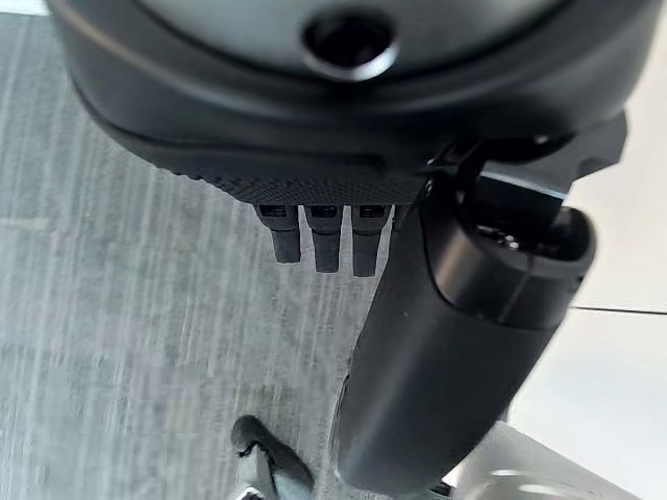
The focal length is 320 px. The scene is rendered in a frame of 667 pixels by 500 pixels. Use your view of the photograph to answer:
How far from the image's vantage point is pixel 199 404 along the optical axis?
57.0 centimetres

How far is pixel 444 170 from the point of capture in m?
0.061

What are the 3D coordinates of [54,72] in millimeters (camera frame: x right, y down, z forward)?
(-539, -349, 562)

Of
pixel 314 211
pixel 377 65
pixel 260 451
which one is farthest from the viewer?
pixel 260 451

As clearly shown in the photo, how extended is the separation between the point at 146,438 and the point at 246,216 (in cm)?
44.0

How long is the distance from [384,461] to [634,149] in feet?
1.695

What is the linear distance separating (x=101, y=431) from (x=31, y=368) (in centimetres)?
17.0

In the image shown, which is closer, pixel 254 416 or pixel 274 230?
pixel 274 230

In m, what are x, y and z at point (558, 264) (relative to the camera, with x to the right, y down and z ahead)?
(0.036, 0.000, 0.055)

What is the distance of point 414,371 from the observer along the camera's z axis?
0.227ft

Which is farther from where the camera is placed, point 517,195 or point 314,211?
point 314,211

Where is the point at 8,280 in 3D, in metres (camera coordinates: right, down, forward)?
(-0.616, 0.032, 0.558)

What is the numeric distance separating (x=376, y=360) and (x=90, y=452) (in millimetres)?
761

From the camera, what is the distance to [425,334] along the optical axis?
6.5 cm

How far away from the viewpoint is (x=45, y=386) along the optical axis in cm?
55.8

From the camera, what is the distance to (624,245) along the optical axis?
15.62 inches

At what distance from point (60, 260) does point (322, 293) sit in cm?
47.2

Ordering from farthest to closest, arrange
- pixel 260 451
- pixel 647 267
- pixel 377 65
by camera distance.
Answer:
1. pixel 260 451
2. pixel 647 267
3. pixel 377 65

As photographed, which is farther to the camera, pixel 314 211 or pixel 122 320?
pixel 122 320

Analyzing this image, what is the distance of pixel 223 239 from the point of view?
1.871 feet

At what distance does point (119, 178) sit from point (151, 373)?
0.356 metres

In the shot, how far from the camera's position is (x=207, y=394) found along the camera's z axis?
0.571 m

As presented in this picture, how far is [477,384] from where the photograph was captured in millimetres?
66
